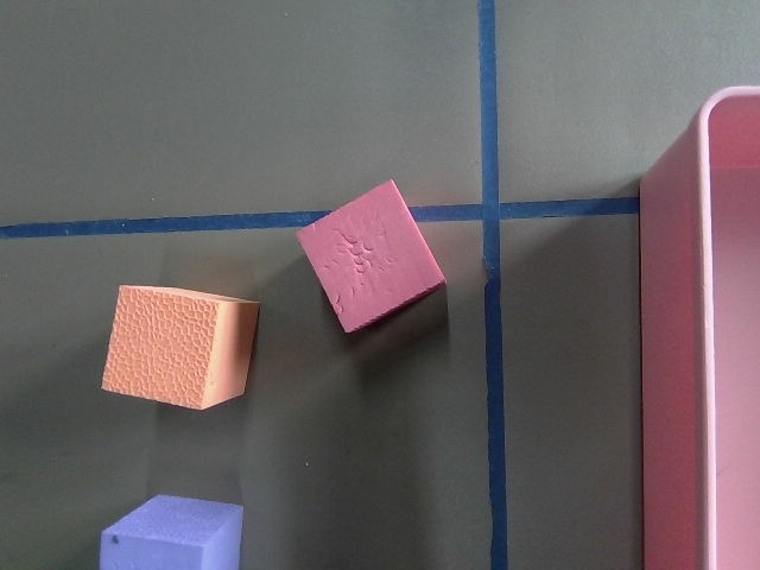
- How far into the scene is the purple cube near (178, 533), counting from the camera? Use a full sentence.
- From the viewpoint of this photo, the purple cube near (178, 533) is 31.3 cm away.
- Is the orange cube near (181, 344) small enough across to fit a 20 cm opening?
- Yes
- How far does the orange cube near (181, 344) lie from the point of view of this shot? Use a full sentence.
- In camera coordinates, the orange cube near (181, 344) has a depth of 30.2 cm.
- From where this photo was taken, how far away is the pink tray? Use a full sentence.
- The pink tray has a depth from the camera of 23.1 cm.
